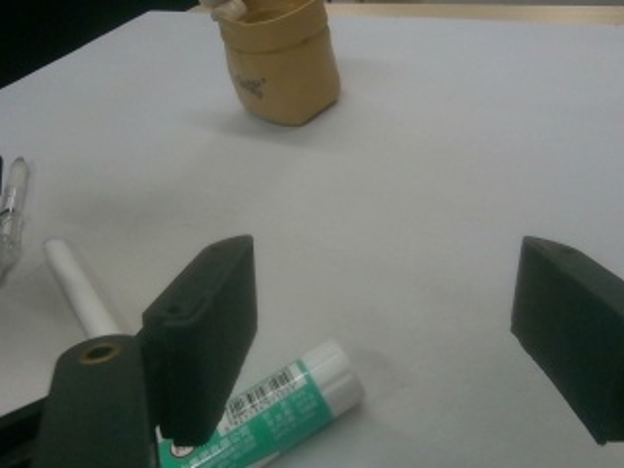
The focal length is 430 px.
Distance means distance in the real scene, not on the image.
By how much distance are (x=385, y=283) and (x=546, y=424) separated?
3.42 inches

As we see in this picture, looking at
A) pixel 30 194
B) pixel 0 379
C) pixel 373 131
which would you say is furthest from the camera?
pixel 30 194

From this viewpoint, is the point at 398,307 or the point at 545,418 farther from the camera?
the point at 398,307

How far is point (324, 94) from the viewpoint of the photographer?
1.029 ft

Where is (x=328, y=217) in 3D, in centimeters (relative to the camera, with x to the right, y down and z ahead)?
(1.0, -0.9, 24.3)

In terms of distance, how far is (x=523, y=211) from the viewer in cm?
21.2

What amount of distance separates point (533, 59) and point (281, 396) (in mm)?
317

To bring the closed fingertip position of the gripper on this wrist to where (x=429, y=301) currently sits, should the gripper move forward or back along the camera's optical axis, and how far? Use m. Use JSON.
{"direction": "forward", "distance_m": 0.076}

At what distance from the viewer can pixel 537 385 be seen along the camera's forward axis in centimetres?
15.1

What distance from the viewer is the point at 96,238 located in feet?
0.906

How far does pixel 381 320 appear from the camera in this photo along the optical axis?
187 mm

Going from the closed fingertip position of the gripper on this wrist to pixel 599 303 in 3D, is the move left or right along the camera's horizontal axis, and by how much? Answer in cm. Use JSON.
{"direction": "right", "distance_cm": 3.1}

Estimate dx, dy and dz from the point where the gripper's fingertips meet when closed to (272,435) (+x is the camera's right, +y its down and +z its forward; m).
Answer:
(-0.031, 0.061, 0.031)

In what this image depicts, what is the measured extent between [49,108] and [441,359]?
455mm

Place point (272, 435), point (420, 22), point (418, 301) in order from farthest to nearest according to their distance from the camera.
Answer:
point (420, 22) → point (418, 301) → point (272, 435)

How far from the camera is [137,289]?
0.775 ft

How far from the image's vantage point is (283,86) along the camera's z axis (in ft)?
0.969

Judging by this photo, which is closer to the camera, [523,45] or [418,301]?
[418,301]

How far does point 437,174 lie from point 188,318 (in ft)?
0.686

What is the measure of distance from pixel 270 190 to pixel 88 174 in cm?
15.7

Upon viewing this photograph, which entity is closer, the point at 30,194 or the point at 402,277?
the point at 402,277

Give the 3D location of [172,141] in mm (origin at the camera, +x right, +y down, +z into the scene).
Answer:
(-109, -73, 345)

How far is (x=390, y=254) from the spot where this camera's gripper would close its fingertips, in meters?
0.104

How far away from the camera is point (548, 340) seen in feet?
0.271

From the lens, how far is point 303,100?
304mm

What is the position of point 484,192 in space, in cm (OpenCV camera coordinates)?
(9.6, -2.3, 22.8)

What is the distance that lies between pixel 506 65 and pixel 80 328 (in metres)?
0.339
